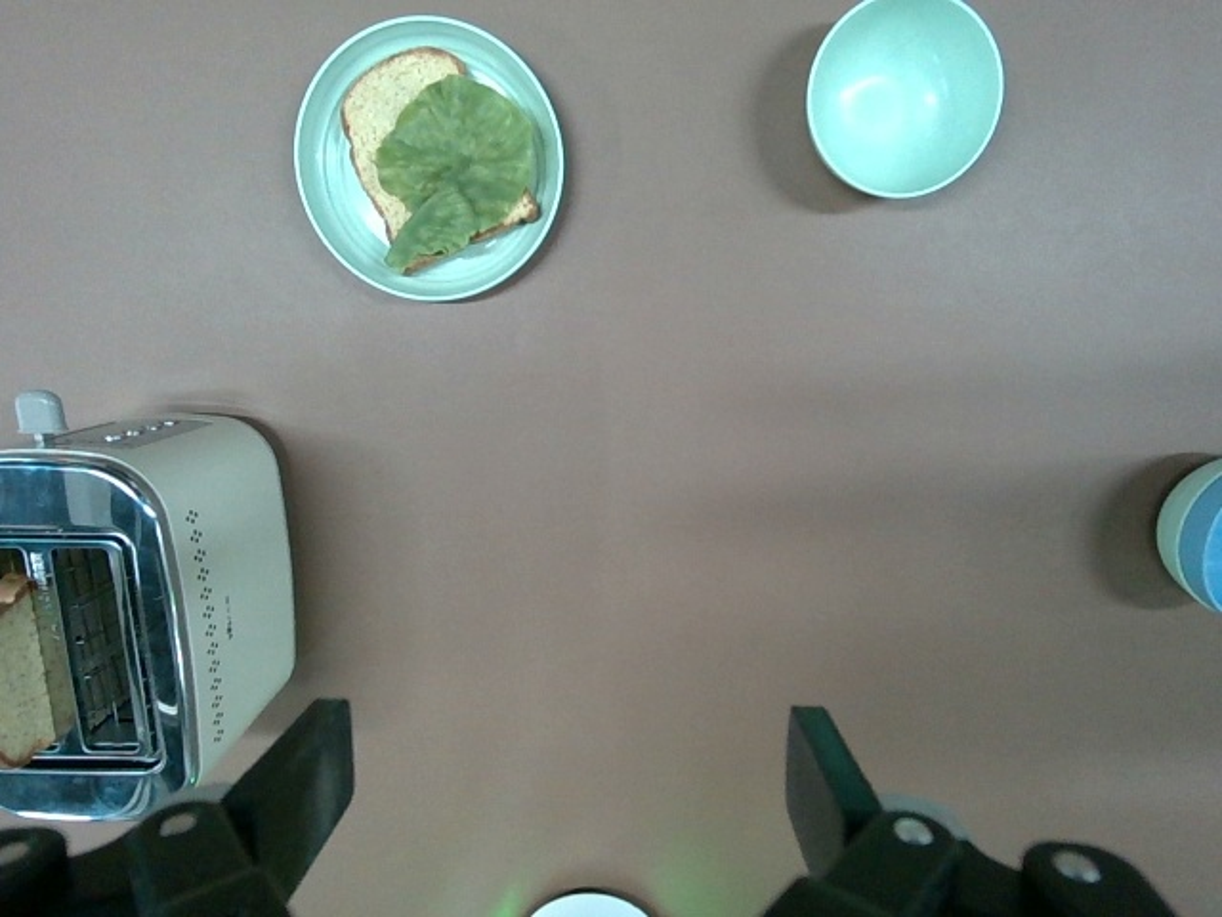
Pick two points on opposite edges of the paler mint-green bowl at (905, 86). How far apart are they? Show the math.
True size ≈ 13.4 cm
Opposite edges: (806, 99), (1001, 99)
Apparent size = 1001 − 806 = 195 px
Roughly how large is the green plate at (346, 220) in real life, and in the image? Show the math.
True size ≈ 20.0 cm
Opposite edges: (329, 58), (530, 259)
Apparent size = √((530 − 329)² + (259 − 58)²) = 284 px
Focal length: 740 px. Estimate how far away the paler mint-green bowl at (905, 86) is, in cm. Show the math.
Distance = focal length × true size / apparent size = 740 × 13.4 / 195 = 50.9 cm
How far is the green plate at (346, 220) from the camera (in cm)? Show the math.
Distance = focal length × true size / apparent size = 740 × 20.0 / 284 = 52.1 cm
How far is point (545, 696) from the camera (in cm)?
66.1
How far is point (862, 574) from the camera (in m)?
0.635
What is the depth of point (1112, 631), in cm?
64.7
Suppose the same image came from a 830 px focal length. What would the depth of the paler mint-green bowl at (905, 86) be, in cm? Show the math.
Distance = focal length × true size / apparent size = 830 × 13.4 / 195 = 57.0 cm
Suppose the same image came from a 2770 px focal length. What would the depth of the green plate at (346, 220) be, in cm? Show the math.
Distance = focal length × true size / apparent size = 2770 × 20.0 / 284 = 195.1 cm
